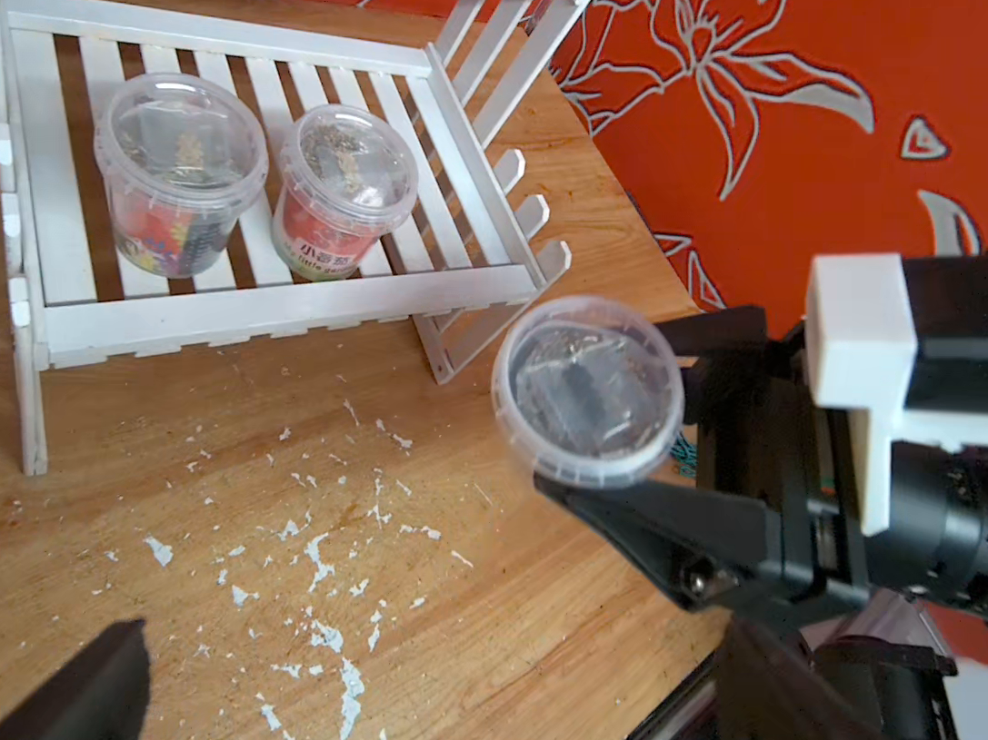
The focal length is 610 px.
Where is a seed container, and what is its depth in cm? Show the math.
Position in the image: (587, 390)
Endpoints: (588, 296), (588, 488)
Size in the image = 488 - 296 = 192 px
Real size ≈ 6.8 cm
Depth = focal length · real size / size in the image = 610 · 6.8 / 192 = 21.6 cm
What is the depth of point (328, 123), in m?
0.312
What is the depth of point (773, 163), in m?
0.713
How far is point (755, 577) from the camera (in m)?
0.201
